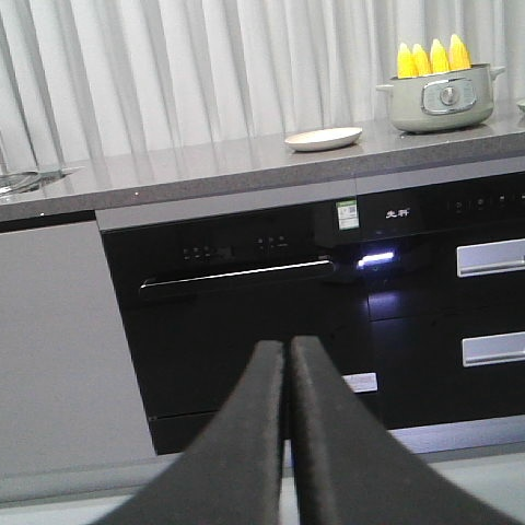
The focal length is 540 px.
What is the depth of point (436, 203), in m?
1.20
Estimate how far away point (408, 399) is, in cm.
136.1
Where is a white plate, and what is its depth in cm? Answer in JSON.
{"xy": [308, 142], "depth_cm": 127.0}
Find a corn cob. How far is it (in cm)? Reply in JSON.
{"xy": [458, 57], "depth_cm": 134.2}
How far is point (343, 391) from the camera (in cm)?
9.2
